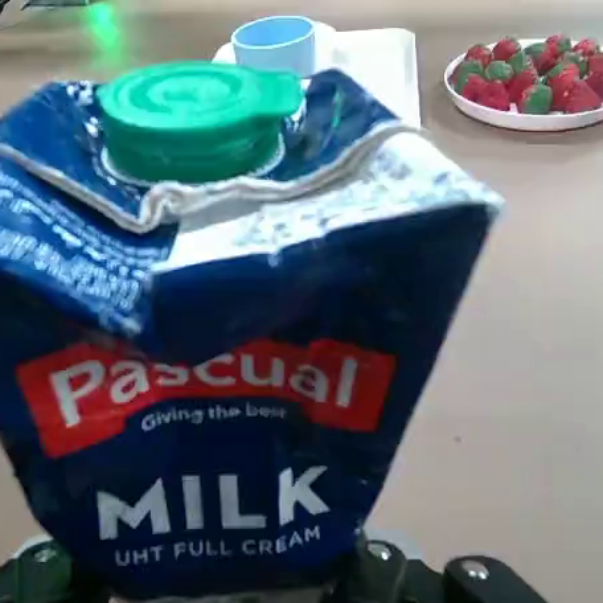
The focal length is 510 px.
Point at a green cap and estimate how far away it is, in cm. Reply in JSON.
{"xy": [191, 122], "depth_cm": 7.5}
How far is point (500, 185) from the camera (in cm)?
44.2
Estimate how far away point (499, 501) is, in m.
0.263
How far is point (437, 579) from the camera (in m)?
0.105
